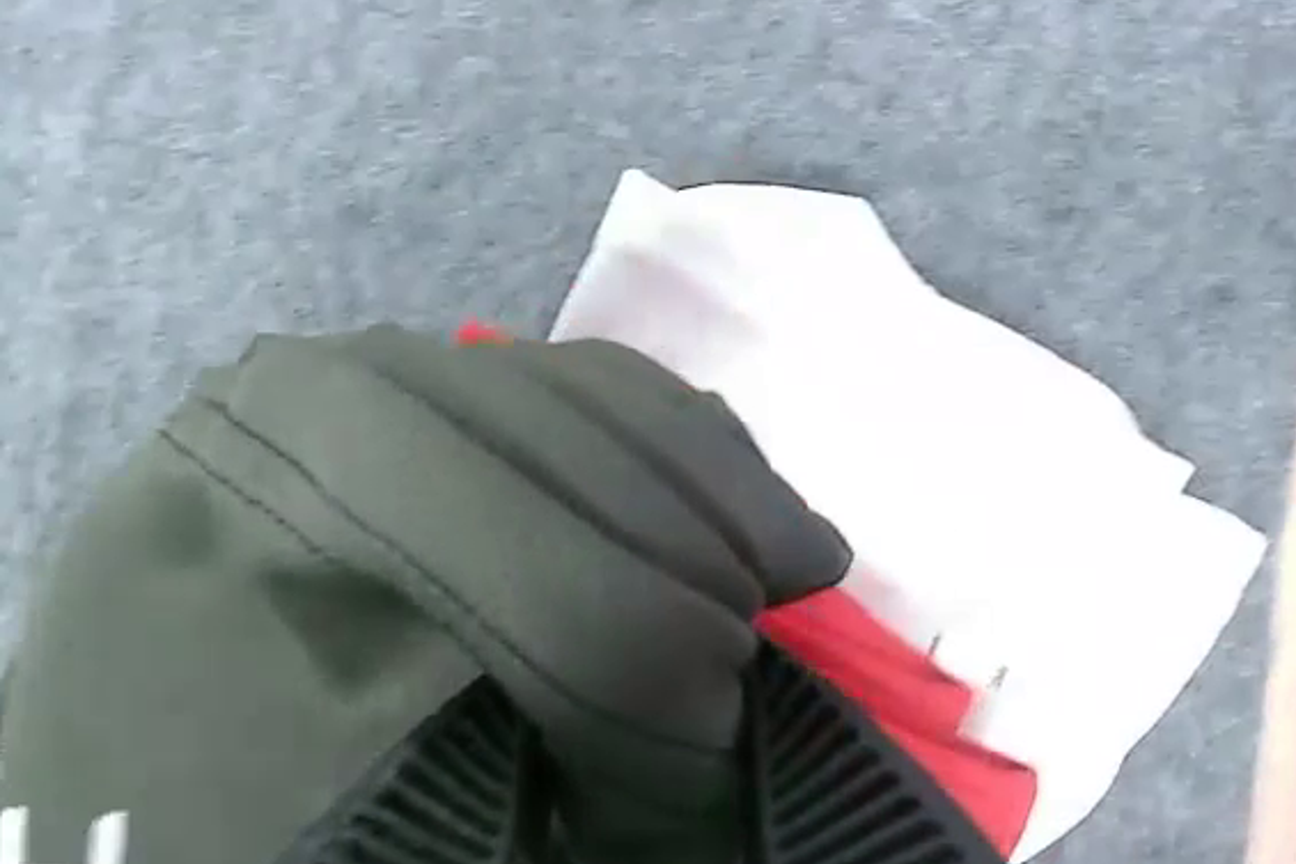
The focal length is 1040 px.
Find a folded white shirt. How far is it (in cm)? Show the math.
Position in the image: (964, 484)
Endpoints: (687, 188), (1157, 718)
Apparent span = √((1157 − 687)² + (718 − 188)²) = 708 px
Actual span ≈ 14.9 cm
Distance = focal length × actual span / apparent span = 1040 × 14.9 / 708 = 21.9 cm
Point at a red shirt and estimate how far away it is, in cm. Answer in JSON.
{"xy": [893, 693], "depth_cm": 19.6}
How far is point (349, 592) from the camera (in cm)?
12.7
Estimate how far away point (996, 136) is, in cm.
22.6
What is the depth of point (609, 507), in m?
0.12
